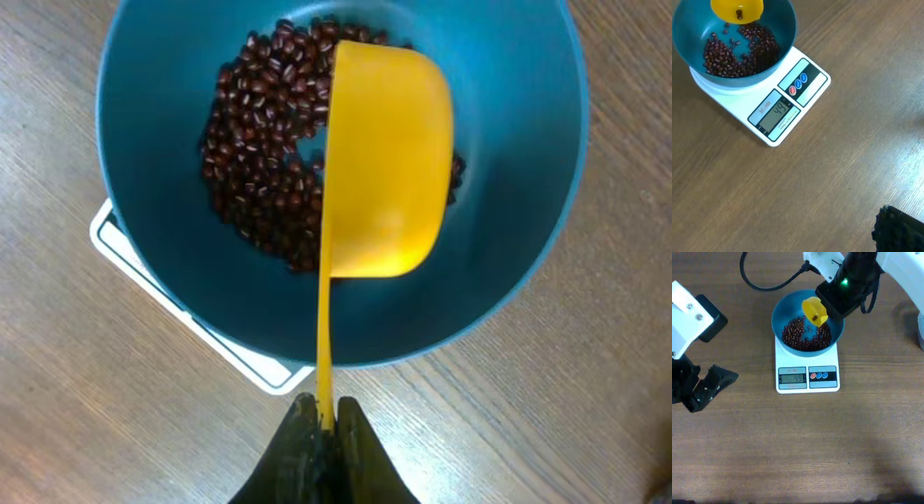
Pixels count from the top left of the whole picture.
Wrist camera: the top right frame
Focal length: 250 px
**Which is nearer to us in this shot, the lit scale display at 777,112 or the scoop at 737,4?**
I'd say the scoop.

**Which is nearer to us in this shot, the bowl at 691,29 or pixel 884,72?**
I'd say the bowl at 691,29.

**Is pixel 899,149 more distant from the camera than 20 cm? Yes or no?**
Yes.

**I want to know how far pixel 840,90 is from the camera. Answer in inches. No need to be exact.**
Close to 17 in.

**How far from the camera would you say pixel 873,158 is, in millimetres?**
Depth: 409 mm.

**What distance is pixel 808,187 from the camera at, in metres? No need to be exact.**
Pixel 808,187 sits about 0.38 m away.

